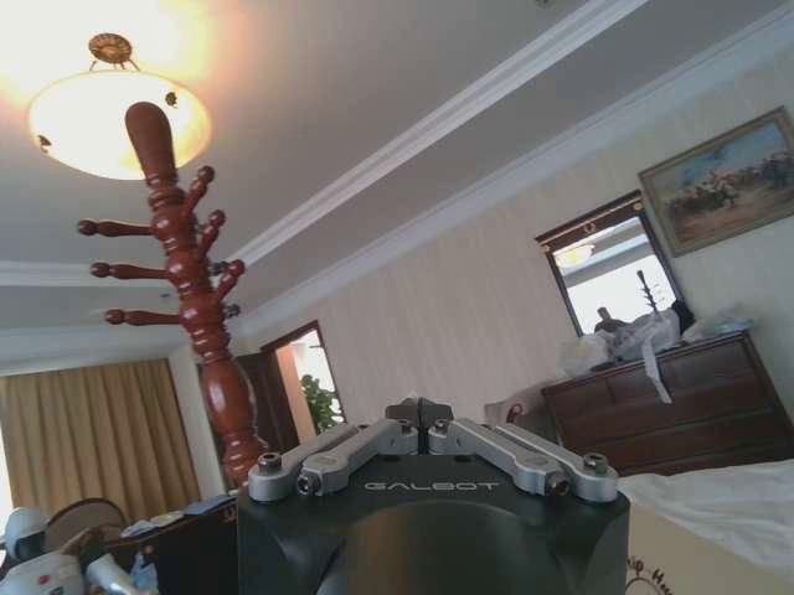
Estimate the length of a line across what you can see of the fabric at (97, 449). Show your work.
True size ≈ 118.6 cm
Edges: (89, 368), (103, 496)
Size in the image = √((103 - 89)² + (496 - 368)²) = 129 px
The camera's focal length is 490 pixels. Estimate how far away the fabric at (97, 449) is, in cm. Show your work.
Distance = focal length × true size / size in the image = 490 × 118.6 / 129 = 450.5 cm
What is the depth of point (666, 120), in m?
3.158
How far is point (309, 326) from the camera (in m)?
5.034
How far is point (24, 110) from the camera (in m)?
1.935
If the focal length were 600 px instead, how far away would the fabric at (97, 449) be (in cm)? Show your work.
Distance = focal length × true size / size in the image = 600 × 118.6 / 129 = 551.6 cm
